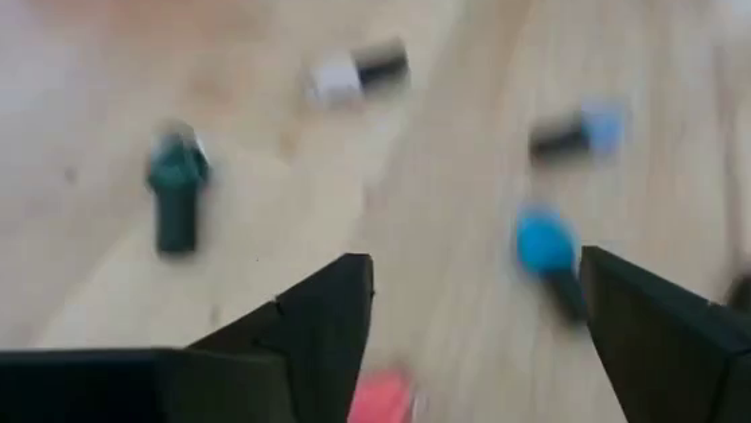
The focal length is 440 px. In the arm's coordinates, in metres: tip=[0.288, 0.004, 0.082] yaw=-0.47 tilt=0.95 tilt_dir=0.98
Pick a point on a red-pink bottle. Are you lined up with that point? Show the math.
Red-pink bottle: pixel (384, 395)
Spot straight below the gripper: (423, 352)
Offset right in the picture: about -0.016 m
Offset up in the picture: about -0.017 m
Picture right, in the arm's axes = (cos(yaw), sin(yaw)) = (cos(-0.47), sin(-0.47)) = (0.892, -0.453)
Picture up, in the arm's axes = (-sin(yaw), cos(yaw)) = (0.453, 0.892)
Move = offset right * picture right + offset up * picture up = -0.016 * (0.892, -0.453) + (-0.017) * (0.453, 0.892) = (-0.022, -0.008) m
Target = tip + move = (0.288, 0.004) + (-0.022, -0.008) = (0.266, -0.004) m
Length of the move = sqrt((-0.022)^2 + (-0.008)^2) = 0.023 m
Lined up (within 0.02 m)? 0.023 >= 0.02, so no
